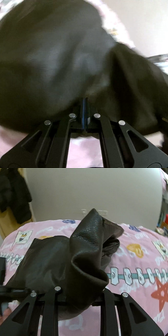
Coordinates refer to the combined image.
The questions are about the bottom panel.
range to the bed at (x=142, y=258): 33 cm
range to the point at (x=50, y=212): 150 cm
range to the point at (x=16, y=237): 49 cm
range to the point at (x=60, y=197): 123 cm
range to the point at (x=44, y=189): 109 cm
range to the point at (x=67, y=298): 7 cm
